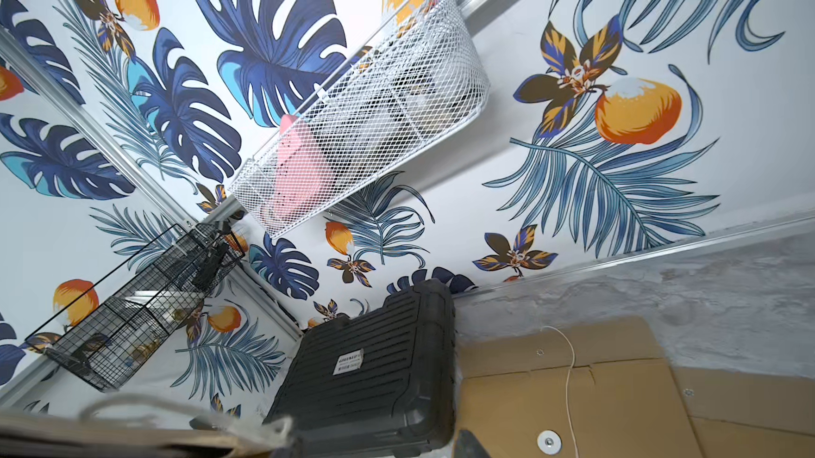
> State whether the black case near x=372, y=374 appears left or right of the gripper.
The black case near x=372, y=374? left.
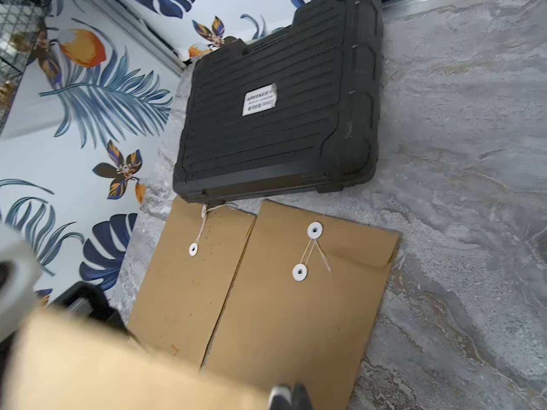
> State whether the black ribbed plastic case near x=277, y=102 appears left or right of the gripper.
The black ribbed plastic case near x=277, y=102? left.
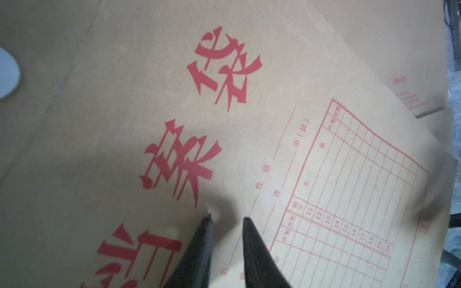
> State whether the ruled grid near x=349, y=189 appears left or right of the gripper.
The ruled grid near x=349, y=189? right.
